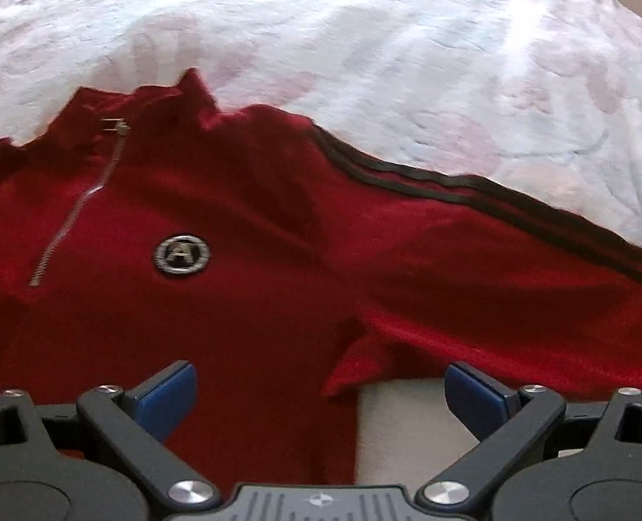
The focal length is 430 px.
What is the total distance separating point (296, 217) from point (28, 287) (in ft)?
0.580

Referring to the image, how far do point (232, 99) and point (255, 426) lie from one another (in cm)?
28.6

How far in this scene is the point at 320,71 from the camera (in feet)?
1.319

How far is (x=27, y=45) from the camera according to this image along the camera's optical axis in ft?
1.556

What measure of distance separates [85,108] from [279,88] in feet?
0.595

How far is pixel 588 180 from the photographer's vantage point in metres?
0.310

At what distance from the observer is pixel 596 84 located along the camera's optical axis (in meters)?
0.427

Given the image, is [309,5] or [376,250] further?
[309,5]

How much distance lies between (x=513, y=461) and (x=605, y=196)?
32.4cm

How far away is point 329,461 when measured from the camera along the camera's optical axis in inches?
7.37

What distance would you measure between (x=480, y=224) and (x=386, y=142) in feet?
0.375

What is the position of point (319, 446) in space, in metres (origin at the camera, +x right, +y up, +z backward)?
(-0.001, -0.087, -0.192)

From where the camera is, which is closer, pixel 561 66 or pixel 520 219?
pixel 520 219

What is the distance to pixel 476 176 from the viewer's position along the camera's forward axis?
28.4 centimetres

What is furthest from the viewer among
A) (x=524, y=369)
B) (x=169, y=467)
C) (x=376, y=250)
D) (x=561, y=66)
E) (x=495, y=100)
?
(x=561, y=66)

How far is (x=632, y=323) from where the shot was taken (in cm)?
22.8

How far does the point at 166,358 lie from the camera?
0.213 metres

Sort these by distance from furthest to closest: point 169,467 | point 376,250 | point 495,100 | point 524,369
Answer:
1. point 495,100
2. point 376,250
3. point 524,369
4. point 169,467

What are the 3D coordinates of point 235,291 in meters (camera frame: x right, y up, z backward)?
(-0.047, -0.017, -0.240)

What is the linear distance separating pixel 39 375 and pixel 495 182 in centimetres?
31.0

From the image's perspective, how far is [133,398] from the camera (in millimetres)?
91

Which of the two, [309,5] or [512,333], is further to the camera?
[309,5]

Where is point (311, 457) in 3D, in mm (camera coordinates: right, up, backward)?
(-4, -92, -188)
